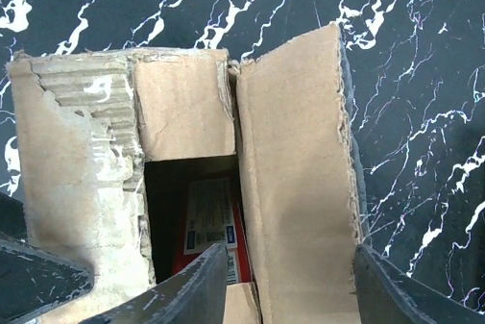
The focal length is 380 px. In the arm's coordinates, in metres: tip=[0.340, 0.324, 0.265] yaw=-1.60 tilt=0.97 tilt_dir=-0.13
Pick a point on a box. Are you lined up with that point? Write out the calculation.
Box: at (194, 113)
Where the gripper would land if lowered vertically: (285, 253)
Gap right in the picture: about -0.043 m
Gap up in the picture: about 0.065 m
Picture right, in the arm's axes = (cos(yaw), sin(yaw)) = (cos(-1.60), sin(-1.60)) = (-0.029, -1.000)
Picture up, in the arm's axes = (-sin(yaw), cos(yaw)) = (1.000, -0.029)
Move = gap right * picture right + gap up * picture up = -0.043 * (-0.029, -1.000) + 0.065 * (1.000, -0.029) = (0.066, 0.041) m
Target = tip + move = (0.340, 0.324) + (0.066, 0.041) = (0.406, 0.365) m
Distance to move = sqrt(0.066^2 + 0.041^2) = 0.078 m
Lined up (within 0.02 m)? 0.078 >= 0.02, so no
